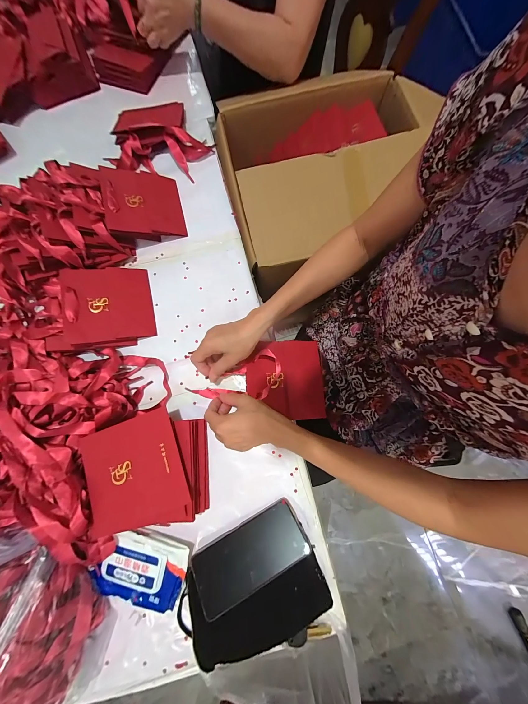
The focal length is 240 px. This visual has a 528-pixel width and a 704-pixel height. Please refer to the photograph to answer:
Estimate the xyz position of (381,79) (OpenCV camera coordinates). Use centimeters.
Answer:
(26.6, -61.6, 54.9)

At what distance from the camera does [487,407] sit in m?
0.217

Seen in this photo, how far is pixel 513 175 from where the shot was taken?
0.172 meters

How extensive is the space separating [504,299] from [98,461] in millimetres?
502

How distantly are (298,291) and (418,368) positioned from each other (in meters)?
0.192

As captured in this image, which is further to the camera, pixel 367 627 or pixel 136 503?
pixel 367 627

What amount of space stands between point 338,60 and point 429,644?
2.253 metres

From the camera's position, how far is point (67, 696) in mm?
314

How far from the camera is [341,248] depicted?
1.219 feet

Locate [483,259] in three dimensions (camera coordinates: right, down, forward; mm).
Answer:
(176, -74, 195)

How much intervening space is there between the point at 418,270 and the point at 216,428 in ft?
1.027

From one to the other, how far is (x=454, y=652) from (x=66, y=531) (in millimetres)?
1626

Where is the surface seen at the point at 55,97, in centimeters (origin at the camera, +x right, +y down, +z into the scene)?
(-48.9, -59.6, 56.9)

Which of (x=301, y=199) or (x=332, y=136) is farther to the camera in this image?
(x=332, y=136)

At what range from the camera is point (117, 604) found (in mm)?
363

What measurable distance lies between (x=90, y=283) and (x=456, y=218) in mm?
528

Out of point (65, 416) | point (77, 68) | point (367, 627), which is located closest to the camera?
point (65, 416)

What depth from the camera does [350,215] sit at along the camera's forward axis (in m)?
0.600

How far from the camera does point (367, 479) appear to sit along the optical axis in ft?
0.974

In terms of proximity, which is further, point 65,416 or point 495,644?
point 495,644

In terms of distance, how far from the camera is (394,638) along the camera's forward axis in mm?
1010

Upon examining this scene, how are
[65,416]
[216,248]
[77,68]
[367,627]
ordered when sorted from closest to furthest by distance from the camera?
[65,416], [216,248], [77,68], [367,627]

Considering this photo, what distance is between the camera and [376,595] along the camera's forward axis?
1.041 metres
